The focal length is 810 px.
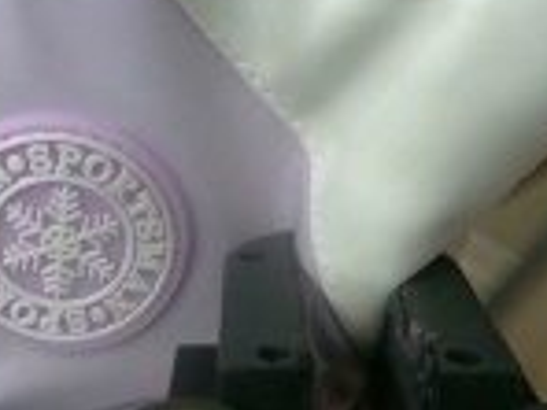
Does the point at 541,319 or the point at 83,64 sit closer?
the point at 83,64

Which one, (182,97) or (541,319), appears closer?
(182,97)

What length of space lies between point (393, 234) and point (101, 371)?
4.0 centimetres

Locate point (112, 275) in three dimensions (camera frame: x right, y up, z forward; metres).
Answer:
(-0.019, -0.008, 0.095)

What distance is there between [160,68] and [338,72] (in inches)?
0.78

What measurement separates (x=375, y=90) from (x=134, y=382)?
47 mm

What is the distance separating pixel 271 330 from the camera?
0.260 feet

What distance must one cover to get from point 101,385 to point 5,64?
4.1 centimetres

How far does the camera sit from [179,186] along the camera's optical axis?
94 millimetres

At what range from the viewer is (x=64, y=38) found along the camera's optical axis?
8.7 cm

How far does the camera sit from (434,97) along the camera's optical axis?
0.088 metres

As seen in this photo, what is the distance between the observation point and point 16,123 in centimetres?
9.0

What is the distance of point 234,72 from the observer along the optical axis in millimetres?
93

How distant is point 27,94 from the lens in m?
0.089

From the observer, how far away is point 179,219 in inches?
3.73

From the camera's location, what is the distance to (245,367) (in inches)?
2.87

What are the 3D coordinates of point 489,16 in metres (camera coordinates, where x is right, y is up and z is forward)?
(0.022, 0.019, 0.084)

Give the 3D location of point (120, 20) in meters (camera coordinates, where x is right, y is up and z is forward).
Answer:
(-0.016, 0.020, 0.087)
